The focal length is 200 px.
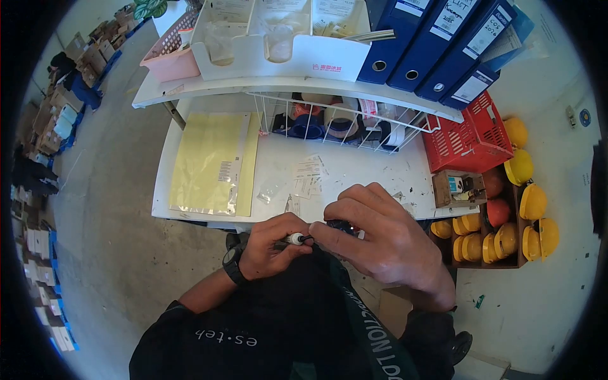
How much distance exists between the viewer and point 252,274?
0.259 metres

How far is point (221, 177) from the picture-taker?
48.9 centimetres

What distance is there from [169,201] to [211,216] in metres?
0.145

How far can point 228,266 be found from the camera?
270mm

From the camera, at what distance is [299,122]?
0.499m

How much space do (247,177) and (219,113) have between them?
9.49 inches

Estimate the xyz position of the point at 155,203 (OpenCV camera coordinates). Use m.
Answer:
(-0.447, 0.042, 0.436)

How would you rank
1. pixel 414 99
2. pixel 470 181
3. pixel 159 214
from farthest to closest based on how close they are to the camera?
pixel 470 181, pixel 159 214, pixel 414 99

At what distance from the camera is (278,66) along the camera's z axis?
0.990 feet

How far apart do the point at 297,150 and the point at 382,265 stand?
44.2cm

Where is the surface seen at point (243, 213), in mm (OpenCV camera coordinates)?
(-168, 63, 473)

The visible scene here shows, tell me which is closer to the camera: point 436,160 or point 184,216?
point 184,216

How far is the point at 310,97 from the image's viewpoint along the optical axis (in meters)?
0.512

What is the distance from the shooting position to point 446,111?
38.0 cm

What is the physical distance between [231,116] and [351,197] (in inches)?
20.03

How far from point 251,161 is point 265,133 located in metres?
0.085

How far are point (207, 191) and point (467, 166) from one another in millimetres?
751

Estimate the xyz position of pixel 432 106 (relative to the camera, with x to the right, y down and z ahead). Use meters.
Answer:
(0.298, -0.200, 0.374)

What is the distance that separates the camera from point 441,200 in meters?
0.527

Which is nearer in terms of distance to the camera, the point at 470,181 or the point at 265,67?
the point at 265,67

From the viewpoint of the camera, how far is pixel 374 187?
0.194 metres

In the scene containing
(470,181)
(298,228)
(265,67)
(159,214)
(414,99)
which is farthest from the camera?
(470,181)
